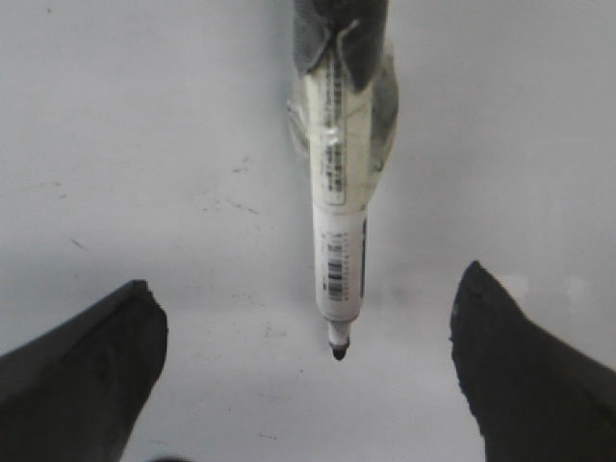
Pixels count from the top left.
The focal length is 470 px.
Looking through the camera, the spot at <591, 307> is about 17.0 centimeters away.
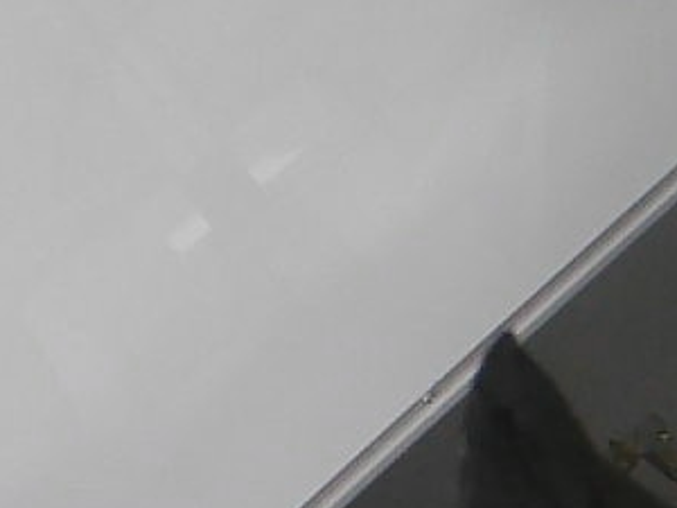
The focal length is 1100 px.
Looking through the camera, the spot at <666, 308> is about 124.5 centimeters away.
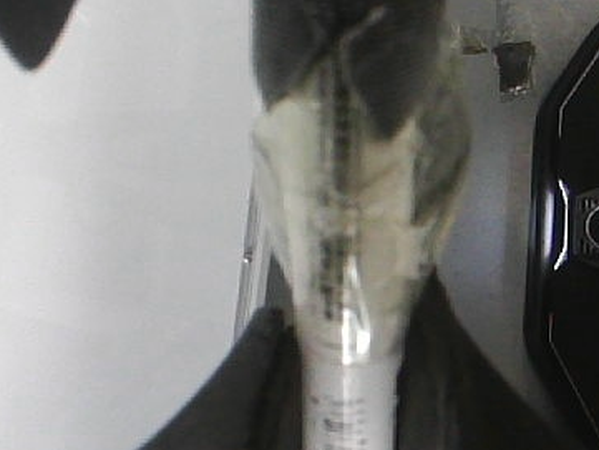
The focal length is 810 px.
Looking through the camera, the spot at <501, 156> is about 101.8 centimeters away.
